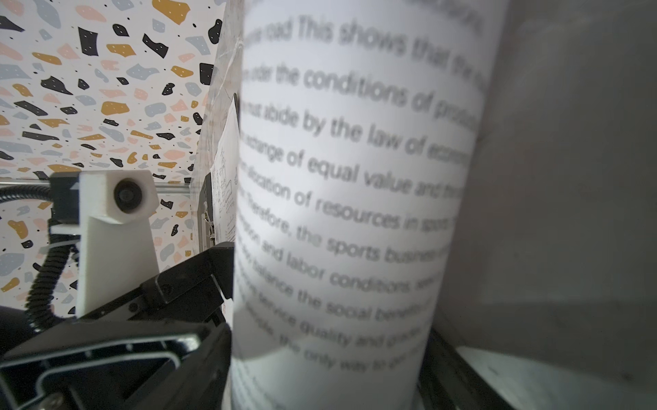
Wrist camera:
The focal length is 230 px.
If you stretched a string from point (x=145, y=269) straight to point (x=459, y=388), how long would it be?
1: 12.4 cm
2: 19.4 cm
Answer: 2
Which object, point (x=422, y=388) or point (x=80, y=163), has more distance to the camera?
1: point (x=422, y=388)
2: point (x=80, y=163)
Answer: 2
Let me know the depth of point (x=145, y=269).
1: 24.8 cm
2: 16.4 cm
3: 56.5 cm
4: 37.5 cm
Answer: 2
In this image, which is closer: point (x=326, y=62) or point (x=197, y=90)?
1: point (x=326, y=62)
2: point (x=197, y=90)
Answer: 1
